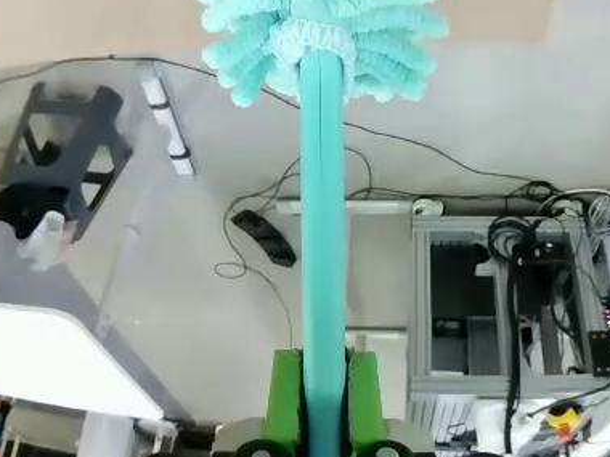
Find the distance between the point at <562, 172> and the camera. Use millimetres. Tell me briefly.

The range from the camera to the point at <562, 172> is 1791 mm.

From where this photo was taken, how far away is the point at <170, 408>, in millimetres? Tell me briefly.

The point at <170, 408> has a depth from the camera of 4193 mm.

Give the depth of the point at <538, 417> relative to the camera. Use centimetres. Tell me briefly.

The estimated depth of the point at <538, 417> from the camera is 151.9 cm.

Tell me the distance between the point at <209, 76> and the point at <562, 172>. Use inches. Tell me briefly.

The estimated distance from the point at <562, 172> to the point at <209, 76> is 46.1 in.

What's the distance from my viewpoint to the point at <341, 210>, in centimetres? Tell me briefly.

Relative to the camera, the point at <341, 210> sits at a depth of 12.7 cm.

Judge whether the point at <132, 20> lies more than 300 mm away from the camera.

yes

